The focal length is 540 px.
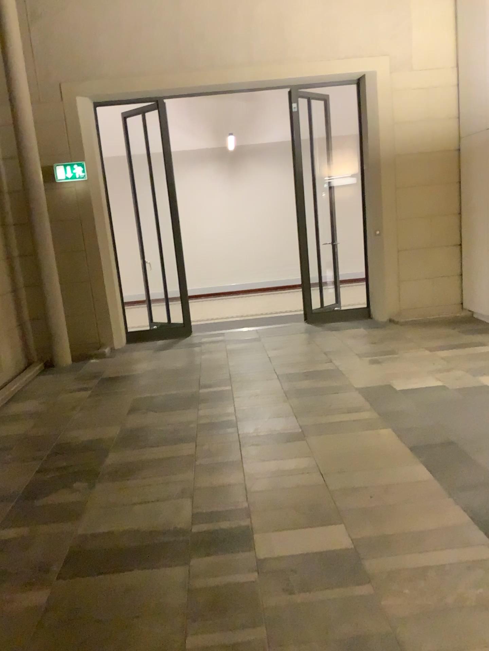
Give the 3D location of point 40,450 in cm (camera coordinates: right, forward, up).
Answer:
(-146, 391, -95)

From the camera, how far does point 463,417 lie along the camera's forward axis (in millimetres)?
3799

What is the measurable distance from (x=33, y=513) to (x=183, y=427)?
1.32 m

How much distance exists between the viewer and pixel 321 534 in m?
2.59

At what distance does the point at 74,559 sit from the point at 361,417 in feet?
7.39

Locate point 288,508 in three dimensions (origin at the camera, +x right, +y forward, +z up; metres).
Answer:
(0.23, 2.85, -1.00)

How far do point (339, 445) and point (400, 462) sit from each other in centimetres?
45

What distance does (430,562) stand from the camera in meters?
2.31

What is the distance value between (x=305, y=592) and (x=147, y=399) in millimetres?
2828

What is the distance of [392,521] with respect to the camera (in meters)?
2.64

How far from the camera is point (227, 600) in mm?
2191

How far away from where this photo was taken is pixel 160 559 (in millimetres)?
2504

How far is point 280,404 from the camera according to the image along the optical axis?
4.41 meters

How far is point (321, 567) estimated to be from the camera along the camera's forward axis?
7.69 feet

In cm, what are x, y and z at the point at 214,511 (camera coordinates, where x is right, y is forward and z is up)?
(-16, 289, -103)

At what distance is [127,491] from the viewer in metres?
3.18

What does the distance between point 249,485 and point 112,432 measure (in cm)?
141
